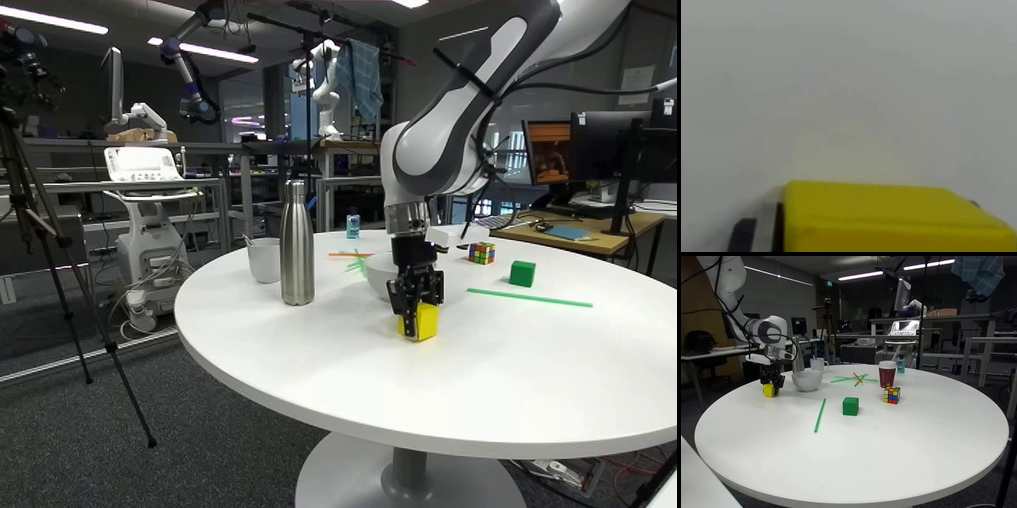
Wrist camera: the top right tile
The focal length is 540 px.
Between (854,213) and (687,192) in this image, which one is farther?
(687,192)

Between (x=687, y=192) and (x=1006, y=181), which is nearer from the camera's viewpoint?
(x=687, y=192)

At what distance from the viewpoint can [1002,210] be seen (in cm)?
18.3

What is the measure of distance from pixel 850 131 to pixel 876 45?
2.8 centimetres

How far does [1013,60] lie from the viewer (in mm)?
182

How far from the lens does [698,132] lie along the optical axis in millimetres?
158

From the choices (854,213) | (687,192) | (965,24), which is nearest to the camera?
(854,213)

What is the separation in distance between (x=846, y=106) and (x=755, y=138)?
1.17 inches

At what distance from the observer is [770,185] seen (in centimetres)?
16.4

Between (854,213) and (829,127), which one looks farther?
(829,127)

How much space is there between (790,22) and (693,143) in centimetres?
4.7

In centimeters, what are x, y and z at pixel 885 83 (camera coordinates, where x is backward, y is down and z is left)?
(-17.2, -1.3, -1.1)

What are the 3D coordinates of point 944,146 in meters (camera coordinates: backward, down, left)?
(-0.177, 0.007, -0.029)

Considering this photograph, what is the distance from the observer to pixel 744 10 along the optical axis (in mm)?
161

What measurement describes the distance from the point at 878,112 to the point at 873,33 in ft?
0.078

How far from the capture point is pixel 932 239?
0.125 metres

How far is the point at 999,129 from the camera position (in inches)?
7.16

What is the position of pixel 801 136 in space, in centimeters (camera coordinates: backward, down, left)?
(-16.6, 0.3, 1.5)

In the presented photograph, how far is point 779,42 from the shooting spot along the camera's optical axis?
16.4cm

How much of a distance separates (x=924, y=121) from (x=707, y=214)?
0.074 meters

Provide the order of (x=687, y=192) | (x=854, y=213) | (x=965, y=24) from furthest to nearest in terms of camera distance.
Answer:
(x=965, y=24) > (x=687, y=192) > (x=854, y=213)

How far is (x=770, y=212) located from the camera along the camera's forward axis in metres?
0.155
